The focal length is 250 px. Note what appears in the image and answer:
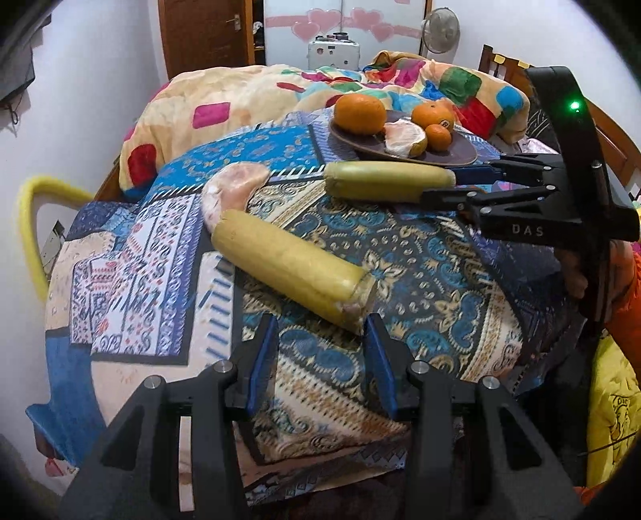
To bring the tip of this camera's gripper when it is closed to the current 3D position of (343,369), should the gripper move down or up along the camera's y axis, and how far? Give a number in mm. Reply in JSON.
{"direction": "down", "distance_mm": 22}

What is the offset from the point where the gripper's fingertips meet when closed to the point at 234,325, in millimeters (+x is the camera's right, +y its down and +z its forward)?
(-51, 5, 5)

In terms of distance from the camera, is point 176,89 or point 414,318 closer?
point 414,318

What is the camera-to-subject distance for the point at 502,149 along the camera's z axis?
599 millimetres

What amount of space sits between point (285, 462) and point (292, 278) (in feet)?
0.36

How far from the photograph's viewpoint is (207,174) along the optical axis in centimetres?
24.7

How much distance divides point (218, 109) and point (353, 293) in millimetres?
564

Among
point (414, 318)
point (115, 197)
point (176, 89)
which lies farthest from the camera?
point (176, 89)

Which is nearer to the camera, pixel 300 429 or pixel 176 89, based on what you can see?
pixel 300 429

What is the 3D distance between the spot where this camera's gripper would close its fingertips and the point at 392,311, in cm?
4.4

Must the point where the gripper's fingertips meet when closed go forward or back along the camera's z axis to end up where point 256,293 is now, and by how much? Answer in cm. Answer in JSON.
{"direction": "forward", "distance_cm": 2.1}

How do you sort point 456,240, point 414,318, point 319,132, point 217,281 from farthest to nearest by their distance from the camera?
point 319,132 > point 456,240 > point 217,281 > point 414,318

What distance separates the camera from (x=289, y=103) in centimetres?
49.5

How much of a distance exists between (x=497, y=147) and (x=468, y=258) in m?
0.73

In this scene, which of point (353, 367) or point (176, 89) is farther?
point (176, 89)

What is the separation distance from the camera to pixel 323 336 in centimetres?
13.0

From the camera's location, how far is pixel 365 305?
11.6cm

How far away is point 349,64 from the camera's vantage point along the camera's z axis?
4.346 feet

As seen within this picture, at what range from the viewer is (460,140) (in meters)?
0.28

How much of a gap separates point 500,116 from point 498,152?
14.81 inches

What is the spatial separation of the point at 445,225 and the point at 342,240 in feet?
0.30

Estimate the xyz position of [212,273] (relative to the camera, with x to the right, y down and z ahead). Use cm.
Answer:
(-7.6, 1.0, 16.0)

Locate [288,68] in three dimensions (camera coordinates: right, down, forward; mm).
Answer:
(-130, -755, 759)

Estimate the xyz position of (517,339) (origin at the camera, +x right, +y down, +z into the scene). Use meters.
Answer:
(0.130, 0.054, 0.118)

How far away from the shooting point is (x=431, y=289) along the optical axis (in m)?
0.15

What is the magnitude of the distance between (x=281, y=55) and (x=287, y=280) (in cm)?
211.9

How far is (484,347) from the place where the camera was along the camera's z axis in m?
0.12
